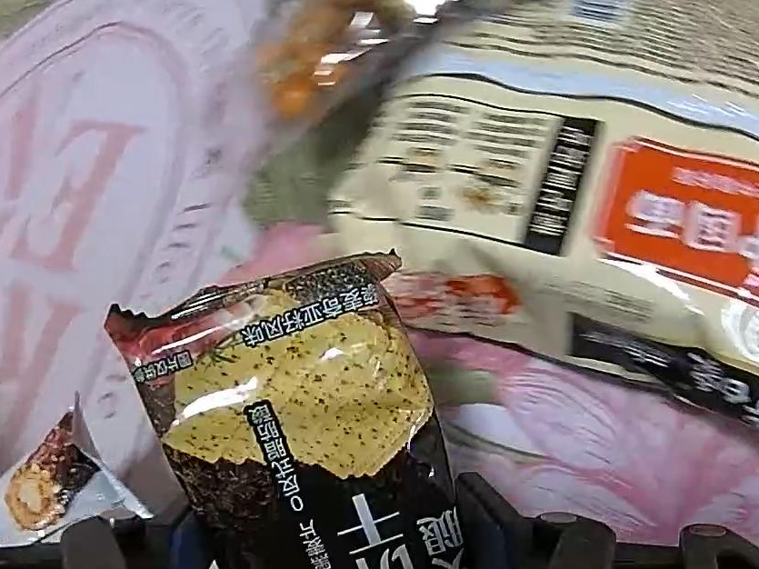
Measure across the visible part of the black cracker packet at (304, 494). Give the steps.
True size ≈ 4.5 cm
Endpoints: (203, 522), (445, 455)
Size in pixels = sqrt((445 - 203)^2 + (522 - 455)^2) = 251 px
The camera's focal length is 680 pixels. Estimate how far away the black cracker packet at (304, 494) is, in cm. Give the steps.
Depth = focal length * true size / size in pixels = 680 * 4.5 / 251 = 12.2 cm
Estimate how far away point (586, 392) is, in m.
0.18
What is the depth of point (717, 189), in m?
0.14
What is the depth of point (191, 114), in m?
0.27
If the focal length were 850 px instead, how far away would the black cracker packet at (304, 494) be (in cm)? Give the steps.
Depth = focal length * true size / size in pixels = 850 * 4.5 / 251 = 15.2 cm
